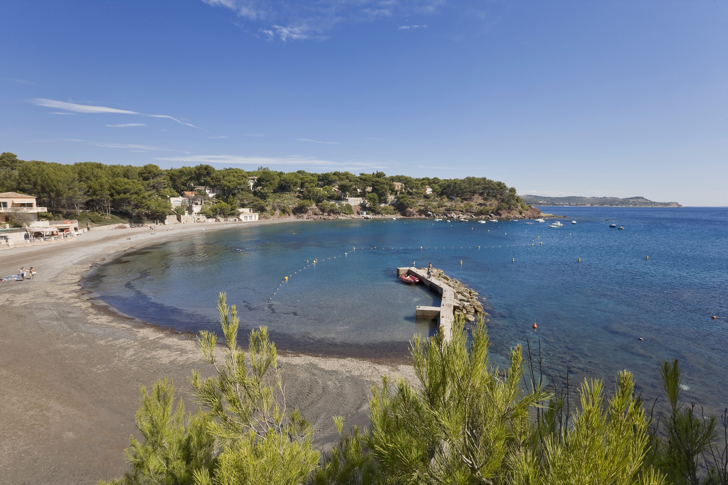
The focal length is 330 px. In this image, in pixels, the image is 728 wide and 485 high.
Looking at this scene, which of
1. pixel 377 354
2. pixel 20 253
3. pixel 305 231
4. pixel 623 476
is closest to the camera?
pixel 623 476

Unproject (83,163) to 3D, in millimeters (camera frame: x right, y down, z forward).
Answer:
(-58958, -16583, 69375)

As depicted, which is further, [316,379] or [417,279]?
[417,279]

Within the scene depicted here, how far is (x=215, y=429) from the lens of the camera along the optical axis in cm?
417

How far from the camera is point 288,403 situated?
11.5 metres

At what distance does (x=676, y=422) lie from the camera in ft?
12.8

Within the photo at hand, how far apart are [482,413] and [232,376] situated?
3357 millimetres

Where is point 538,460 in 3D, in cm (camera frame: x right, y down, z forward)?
(181, 226, 343)

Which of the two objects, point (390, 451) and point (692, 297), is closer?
point (390, 451)

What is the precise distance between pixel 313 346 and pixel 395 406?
14.3m

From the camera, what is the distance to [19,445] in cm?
917

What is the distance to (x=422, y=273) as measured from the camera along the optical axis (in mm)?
31234

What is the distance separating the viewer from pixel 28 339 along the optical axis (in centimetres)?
1647

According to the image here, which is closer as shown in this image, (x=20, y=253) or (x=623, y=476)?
(x=623, y=476)

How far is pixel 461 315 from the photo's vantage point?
11.3 ft

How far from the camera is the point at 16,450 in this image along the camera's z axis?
899cm

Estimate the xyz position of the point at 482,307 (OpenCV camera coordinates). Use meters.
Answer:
(8.10, 4.50, 22.67)

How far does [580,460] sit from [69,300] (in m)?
30.7

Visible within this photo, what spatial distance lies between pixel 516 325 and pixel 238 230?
63.8 m

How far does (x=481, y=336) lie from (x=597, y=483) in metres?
1.24

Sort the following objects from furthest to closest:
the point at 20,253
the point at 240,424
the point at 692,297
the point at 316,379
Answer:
the point at 20,253, the point at 692,297, the point at 316,379, the point at 240,424

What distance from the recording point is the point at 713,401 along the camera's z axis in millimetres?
12453

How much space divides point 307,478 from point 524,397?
284 cm
